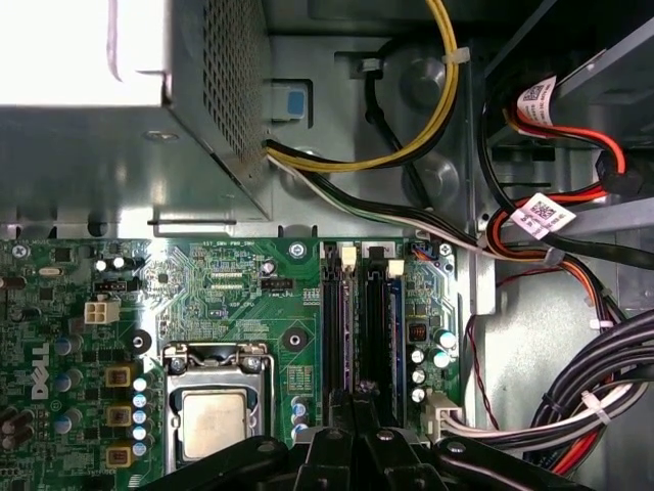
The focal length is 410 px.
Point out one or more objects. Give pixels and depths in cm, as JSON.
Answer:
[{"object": "processor socket", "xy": [216, 419], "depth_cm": 18.8}, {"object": "green motherboard", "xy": [235, 280], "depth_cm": 19.7}]

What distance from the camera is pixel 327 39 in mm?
215

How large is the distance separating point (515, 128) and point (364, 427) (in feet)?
0.41

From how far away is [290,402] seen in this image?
0.642 ft

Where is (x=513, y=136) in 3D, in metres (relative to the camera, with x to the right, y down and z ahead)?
(0.092, -0.056, 0.196)

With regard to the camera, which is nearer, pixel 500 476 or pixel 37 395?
pixel 500 476

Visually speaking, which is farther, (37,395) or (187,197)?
(37,395)

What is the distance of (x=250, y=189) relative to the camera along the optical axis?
0.14 metres

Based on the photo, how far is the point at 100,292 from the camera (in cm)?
19.3

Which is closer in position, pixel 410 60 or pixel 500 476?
pixel 500 476

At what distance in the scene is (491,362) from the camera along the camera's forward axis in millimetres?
216

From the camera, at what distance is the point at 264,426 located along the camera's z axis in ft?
0.62

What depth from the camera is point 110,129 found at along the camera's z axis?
0.07m

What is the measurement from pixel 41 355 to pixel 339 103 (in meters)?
0.19

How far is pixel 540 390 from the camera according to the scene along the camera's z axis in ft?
0.72

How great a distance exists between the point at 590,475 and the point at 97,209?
0.28 m

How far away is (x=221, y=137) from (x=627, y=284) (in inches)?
6.44

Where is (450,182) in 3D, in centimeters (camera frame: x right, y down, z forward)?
(6.6, -3.6, 21.3)
